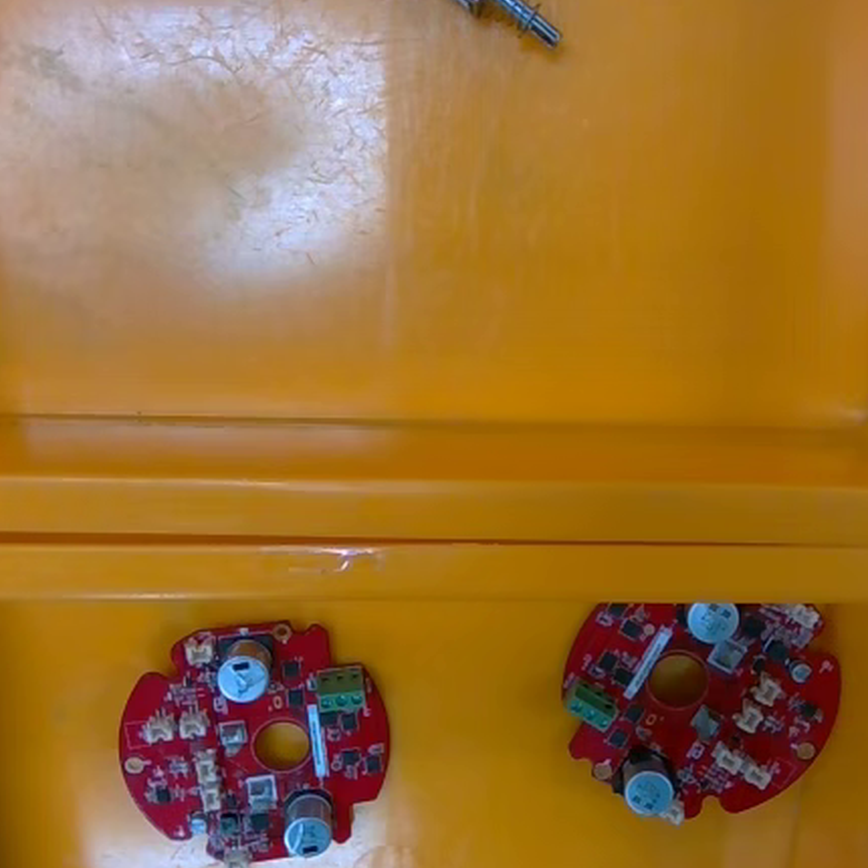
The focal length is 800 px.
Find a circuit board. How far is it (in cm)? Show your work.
Location: (210, 745)
Endpoints: (120, 757), (389, 728)
Apparent span = sqrt((389 - 120)**2 + (757 - 728)**2) = 271 px
Real span ~ 9.4 cm
Distance from the camera = focal length * real span / apparent span = 800 * 9.4 / 271 = 27.7 cm
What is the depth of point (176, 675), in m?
0.270
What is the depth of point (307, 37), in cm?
22.5
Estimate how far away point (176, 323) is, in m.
0.246
